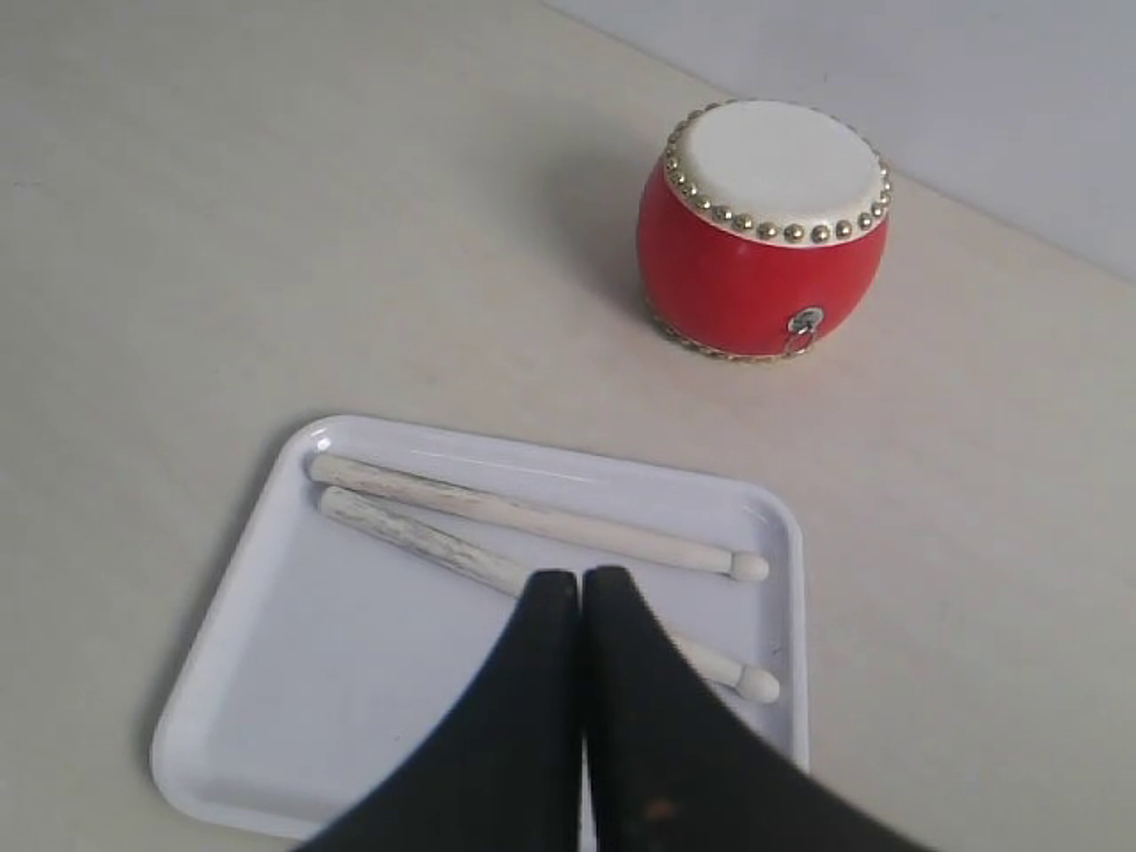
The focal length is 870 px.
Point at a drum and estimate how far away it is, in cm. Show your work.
Pixel: (767, 196)
Endpoints: (737, 358), (784, 104)
Size in the image = sqrt((784 - 737)^2 + (358 - 104)^2) = 258 px
Real size ≈ 14.5 cm
Depth = focal length * real size / size in the image = 870 * 14.5 / 258 = 48.9 cm
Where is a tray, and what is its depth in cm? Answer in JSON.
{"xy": [338, 643], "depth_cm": 38.9}
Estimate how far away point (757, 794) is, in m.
0.07
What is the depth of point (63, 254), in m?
0.53
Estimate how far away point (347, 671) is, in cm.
38.1
